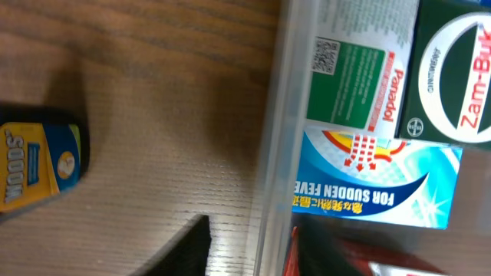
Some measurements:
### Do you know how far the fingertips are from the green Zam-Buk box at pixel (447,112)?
10.0 centimetres.

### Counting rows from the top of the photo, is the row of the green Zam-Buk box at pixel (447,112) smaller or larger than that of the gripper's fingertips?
Smaller.

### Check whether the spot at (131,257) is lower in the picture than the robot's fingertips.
Yes.

